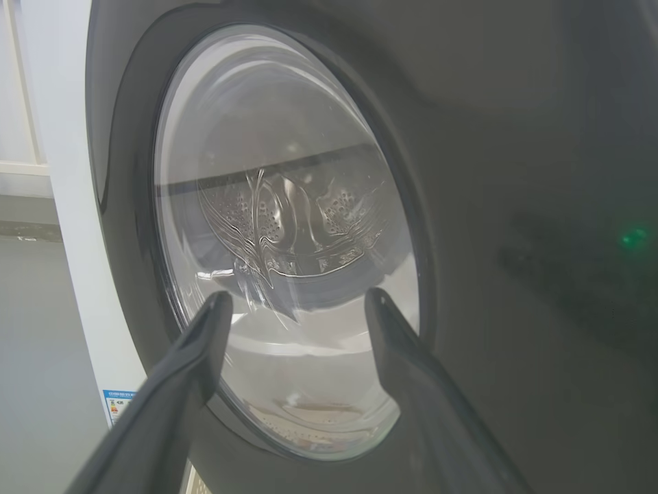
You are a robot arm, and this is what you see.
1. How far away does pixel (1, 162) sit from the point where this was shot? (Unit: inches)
41.6 inches.
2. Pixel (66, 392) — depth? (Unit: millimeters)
616 millimeters from the camera.
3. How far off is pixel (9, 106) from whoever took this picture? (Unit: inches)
Looks like 38.4 inches.
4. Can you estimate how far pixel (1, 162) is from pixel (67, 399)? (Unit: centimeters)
About 97.3 centimeters.
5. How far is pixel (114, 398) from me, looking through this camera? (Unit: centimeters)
Looks like 49.8 centimeters.
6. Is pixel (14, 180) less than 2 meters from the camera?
Yes
